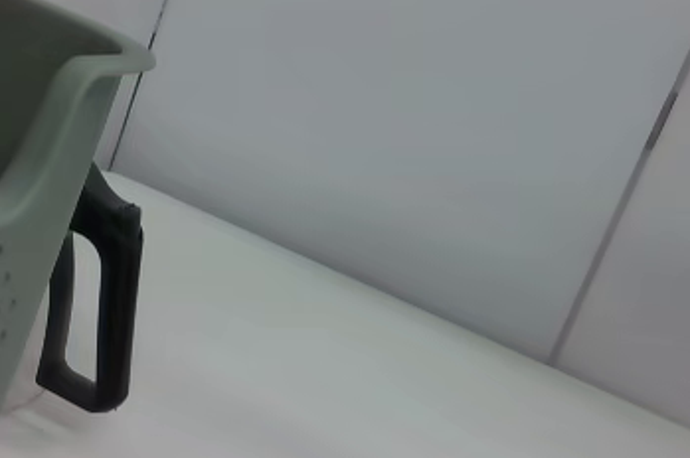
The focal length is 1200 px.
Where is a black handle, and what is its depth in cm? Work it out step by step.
Location: (109, 222)
Edge pixels: (79, 406), (110, 187)
Size in pixels = √((110 - 79)² + (406 - 187)²) = 221 px
True size ≈ 9.8 cm
Distance from the camera = focal length · true size / size in pixels = 1200 · 9.8 / 221 = 53.2 cm
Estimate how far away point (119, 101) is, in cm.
101.2
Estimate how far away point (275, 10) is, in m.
0.957
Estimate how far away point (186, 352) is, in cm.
68.1
